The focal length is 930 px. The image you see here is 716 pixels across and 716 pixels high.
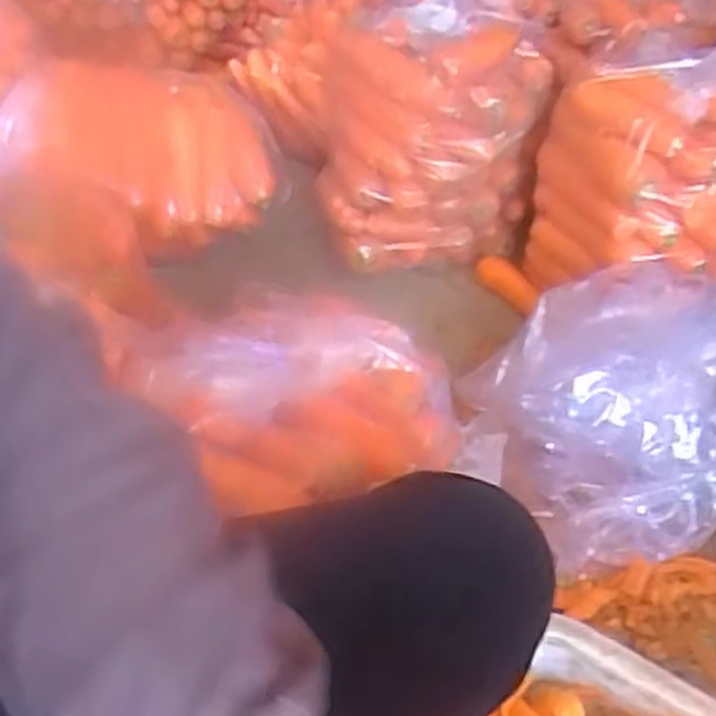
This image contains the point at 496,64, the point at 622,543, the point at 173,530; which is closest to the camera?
the point at 173,530

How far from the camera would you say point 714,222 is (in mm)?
973

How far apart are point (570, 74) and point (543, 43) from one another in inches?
1.84

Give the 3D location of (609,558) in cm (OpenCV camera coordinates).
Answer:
(24.0, 19.2, 88.2)

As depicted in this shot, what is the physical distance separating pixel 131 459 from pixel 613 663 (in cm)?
32.7

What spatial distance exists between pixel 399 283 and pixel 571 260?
244 millimetres

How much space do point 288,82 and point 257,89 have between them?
0.054 metres

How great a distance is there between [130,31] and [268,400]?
38.46 inches

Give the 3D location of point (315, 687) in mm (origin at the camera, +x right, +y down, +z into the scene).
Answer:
(-14, 105, 291)

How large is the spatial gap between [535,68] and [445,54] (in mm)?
106

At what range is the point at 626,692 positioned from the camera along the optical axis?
51.6 cm

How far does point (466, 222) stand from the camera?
3.881 ft

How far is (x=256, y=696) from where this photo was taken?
271mm

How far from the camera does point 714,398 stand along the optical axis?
86.4 cm

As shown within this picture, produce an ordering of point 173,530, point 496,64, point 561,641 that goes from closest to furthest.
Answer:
1. point 173,530
2. point 561,641
3. point 496,64

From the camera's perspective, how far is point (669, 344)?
923 mm

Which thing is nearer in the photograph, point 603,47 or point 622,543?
point 622,543

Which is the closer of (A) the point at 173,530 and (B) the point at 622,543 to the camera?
(A) the point at 173,530

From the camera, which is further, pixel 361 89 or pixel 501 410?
pixel 361 89

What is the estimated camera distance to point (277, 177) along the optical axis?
1244mm

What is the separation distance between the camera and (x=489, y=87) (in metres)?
1.080

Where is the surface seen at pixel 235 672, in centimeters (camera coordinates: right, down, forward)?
(-3.6, 9.2, 26.6)

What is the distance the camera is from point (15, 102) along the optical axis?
122.9 centimetres
